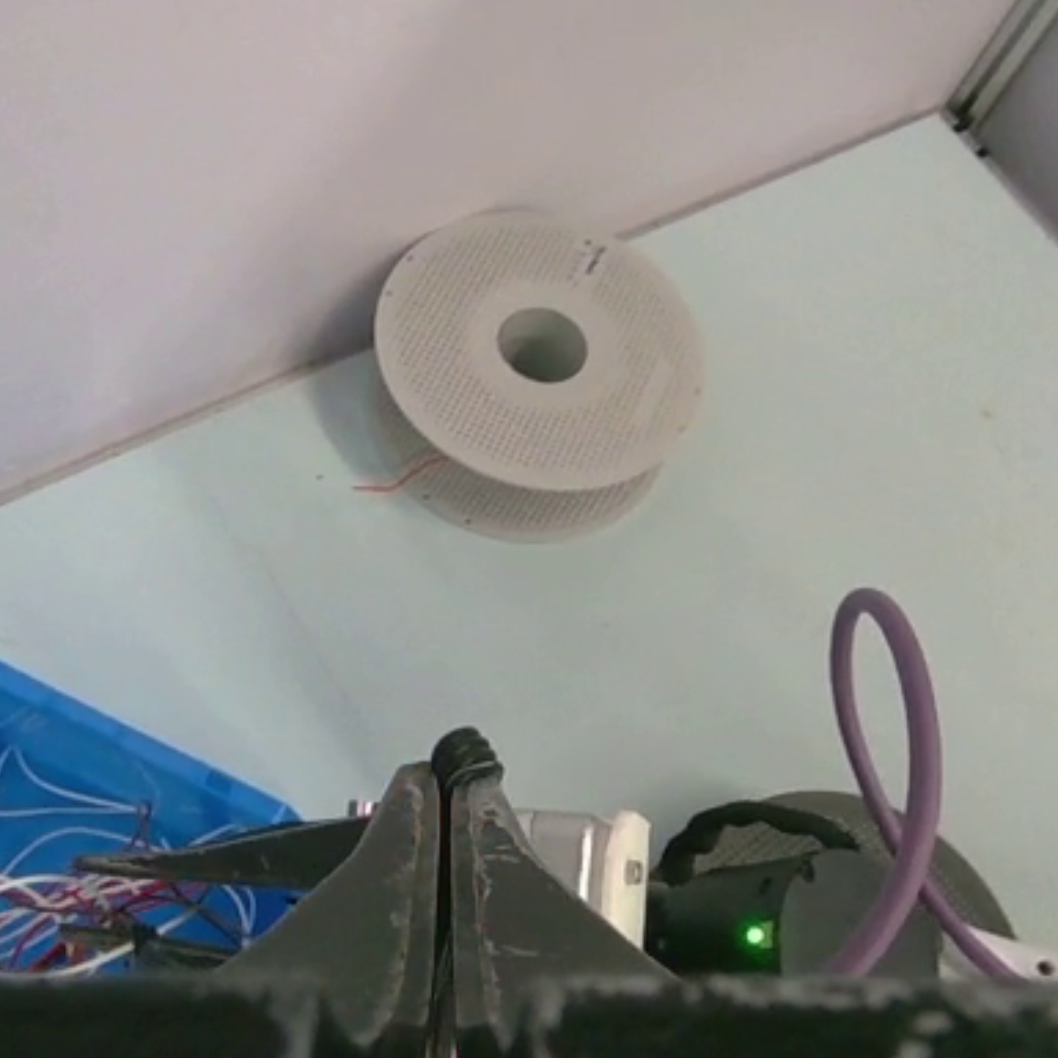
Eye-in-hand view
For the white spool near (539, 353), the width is 7.6in.
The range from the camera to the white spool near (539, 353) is 26.1in.
